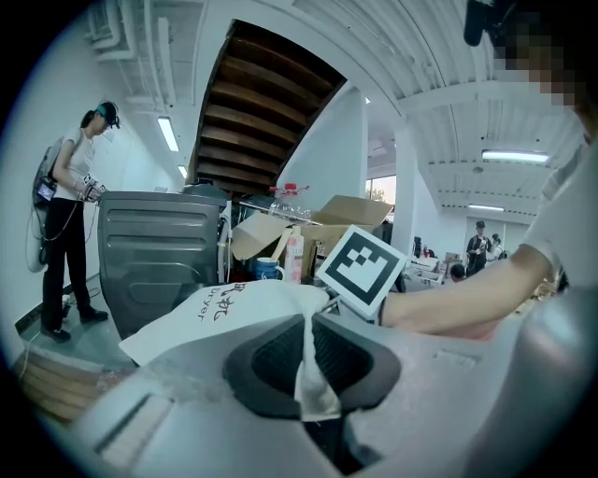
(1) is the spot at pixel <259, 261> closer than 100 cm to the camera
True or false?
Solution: true
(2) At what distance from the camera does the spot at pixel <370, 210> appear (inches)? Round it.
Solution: roughly 36 in
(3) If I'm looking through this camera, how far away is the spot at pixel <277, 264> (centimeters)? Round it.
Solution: roughly 43 cm
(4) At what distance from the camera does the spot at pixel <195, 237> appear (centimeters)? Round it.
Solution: roughly 45 cm
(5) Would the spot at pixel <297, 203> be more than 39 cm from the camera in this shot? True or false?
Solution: true
